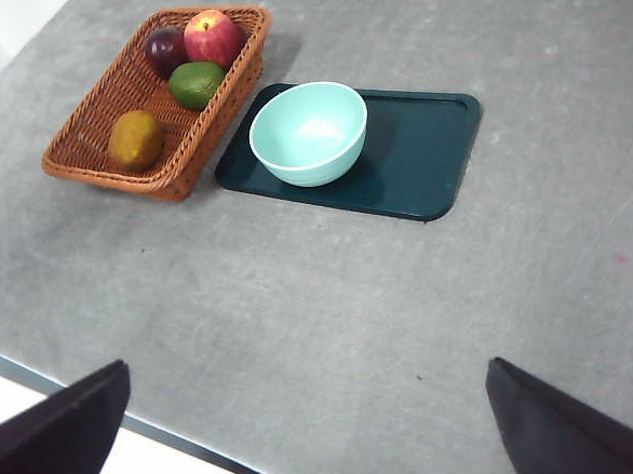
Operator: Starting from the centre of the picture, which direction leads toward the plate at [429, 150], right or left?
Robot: right
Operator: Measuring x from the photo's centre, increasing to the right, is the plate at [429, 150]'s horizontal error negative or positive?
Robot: positive
